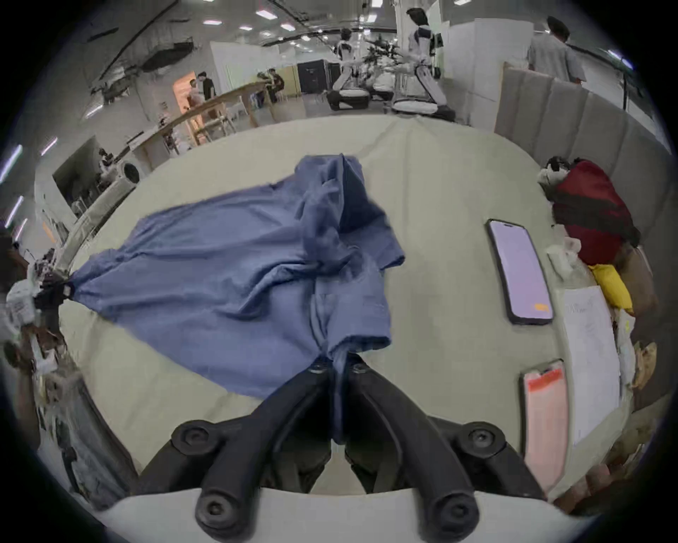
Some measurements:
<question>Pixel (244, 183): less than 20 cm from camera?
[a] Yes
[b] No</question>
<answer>[b] No</answer>
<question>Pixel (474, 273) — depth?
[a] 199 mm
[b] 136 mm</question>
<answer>[a] 199 mm</answer>
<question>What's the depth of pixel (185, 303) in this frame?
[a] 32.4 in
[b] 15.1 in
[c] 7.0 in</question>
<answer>[c] 7.0 in</answer>
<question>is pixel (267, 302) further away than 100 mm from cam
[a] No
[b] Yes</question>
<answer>[b] Yes</answer>
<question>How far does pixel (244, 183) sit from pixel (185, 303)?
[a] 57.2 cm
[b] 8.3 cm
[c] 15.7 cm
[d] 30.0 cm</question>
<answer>[d] 30.0 cm</answer>
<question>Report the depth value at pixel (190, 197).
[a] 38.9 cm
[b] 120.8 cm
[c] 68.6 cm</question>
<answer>[a] 38.9 cm</answer>
